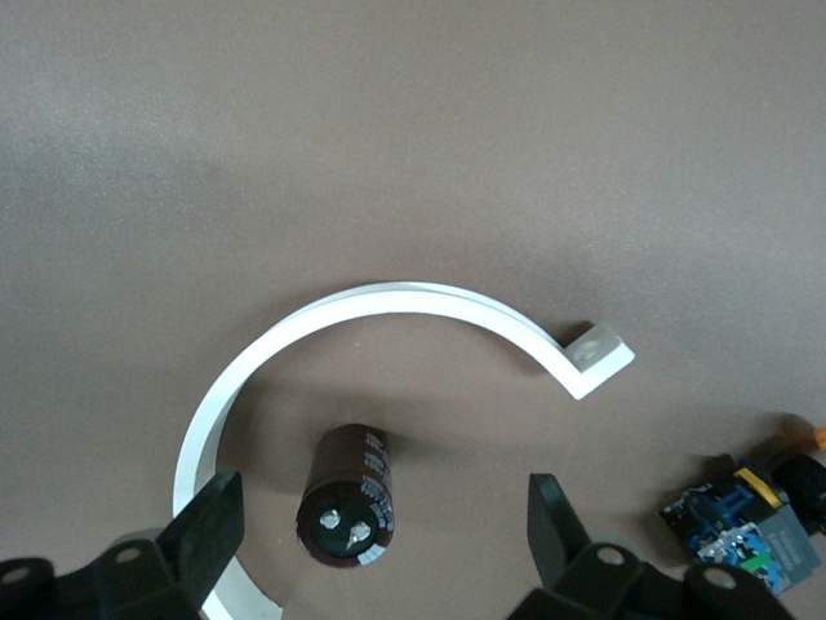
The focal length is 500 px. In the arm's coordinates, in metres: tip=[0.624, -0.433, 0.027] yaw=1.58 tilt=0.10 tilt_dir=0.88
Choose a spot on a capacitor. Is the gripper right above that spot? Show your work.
Capacitor: at (349, 497)
Where the gripper would land: (385, 504)
Error right in the image ≈ -0.011 m
Error up in the image ≈ 0.010 m
Image right, in the arm's axes = (cos(yaw), sin(yaw)) = (cos(1.58), sin(1.58)) = (-0.009, 1.000)
Image up, in the arm's axes = (-sin(yaw), cos(yaw)) = (-1.000, -0.009)
Move = error right × image right + error up × image up = -0.011 × (-0.009, 1.000) + 0.010 × (-1.000, -0.009) = (-0.010, -0.011) m
Target = tip + move = (0.624, -0.433) + (-0.010, -0.011) = (0.614, -0.444) m
Distance to move = √((-0.010)² + (-0.011)²) = 0.015 m
Lined up (within 0.02 m)? 0.015 < 0.02, so yes
